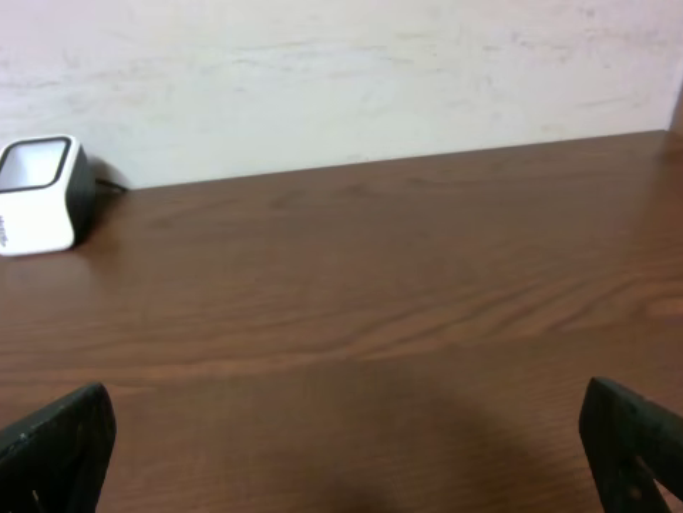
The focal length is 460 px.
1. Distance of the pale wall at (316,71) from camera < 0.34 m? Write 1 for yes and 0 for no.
0
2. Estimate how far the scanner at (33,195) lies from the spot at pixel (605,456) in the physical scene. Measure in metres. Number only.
0.51
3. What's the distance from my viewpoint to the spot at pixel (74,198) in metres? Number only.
0.48
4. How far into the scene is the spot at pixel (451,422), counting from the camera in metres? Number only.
0.28
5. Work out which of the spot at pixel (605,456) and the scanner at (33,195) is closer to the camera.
spot at pixel (605,456)
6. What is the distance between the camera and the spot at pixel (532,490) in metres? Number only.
0.24
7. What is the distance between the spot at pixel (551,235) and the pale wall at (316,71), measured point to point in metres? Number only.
0.32
